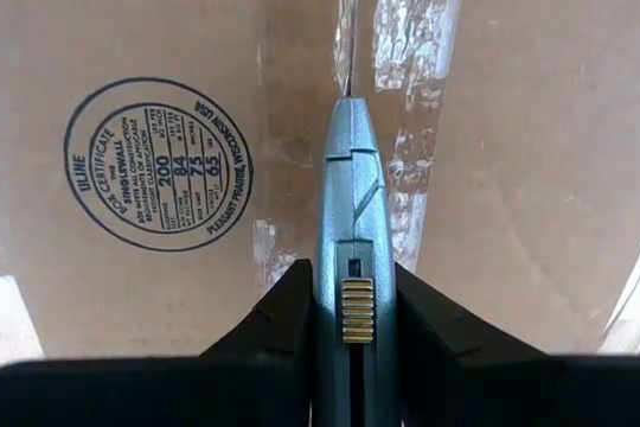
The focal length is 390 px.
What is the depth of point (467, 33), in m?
0.107
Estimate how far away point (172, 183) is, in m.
0.116
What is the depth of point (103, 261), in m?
0.124
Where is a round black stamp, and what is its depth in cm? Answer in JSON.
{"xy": [159, 159], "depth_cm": 11.3}
